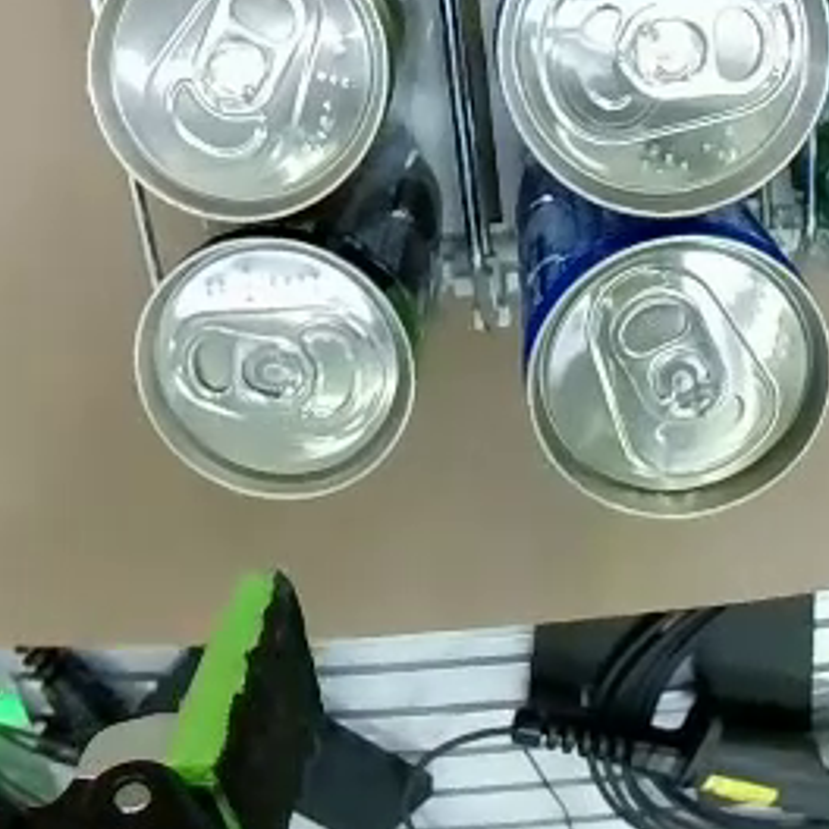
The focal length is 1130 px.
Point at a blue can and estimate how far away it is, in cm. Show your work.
Pixel: (673, 331)
Edges: (525, 340), (827, 340)
Span in pixels = 827 - 525 = 302 px
Physical span ≈ 5.1 cm
Distance = focal length × physical span / span in pixels = 1130 × 5.1 / 302 = 19.1 cm
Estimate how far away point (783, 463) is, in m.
0.19
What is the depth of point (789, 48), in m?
0.17
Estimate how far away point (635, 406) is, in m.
0.19
